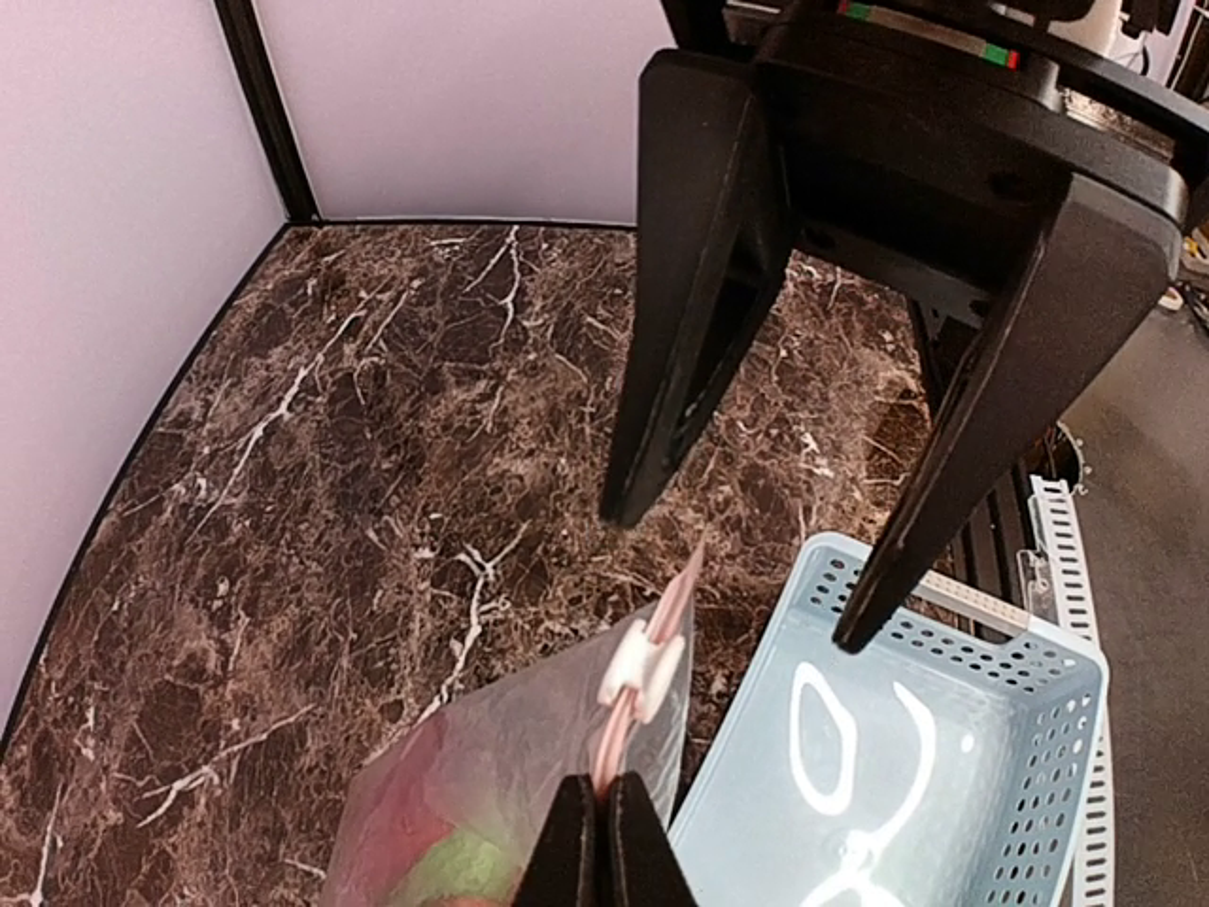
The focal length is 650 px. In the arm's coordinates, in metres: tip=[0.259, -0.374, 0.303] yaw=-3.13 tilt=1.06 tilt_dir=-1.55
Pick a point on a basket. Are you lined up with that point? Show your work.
Basket: at (909, 773)
Spot straight below the gripper: (616, 853)
Error right in the image ≈ 0.181 m
Error up in the image ≈ 0.030 m
Image right, in the arm's axes = (cos(yaw), sin(yaw)) = (cos(-3.13), sin(-3.13)) = (-1.000, -0.012)
Image up, in the arm's axes = (-sin(yaw), cos(yaw)) = (0.012, -1.000)
Move = error right · image right + error up · image up = 0.181 · (-1.000, -0.012) + 0.030 · (0.012, -1.000) = (-0.181, -0.032) m
New position = tip + move = (0.259, -0.374) + (-0.181, -0.032) = (0.078, -0.406) m
Length of the move = √((-0.181)² + (-0.032)²) = 0.184 m
Lined up (within 0.02 m)? 0.184 ≥ 0.02, so no
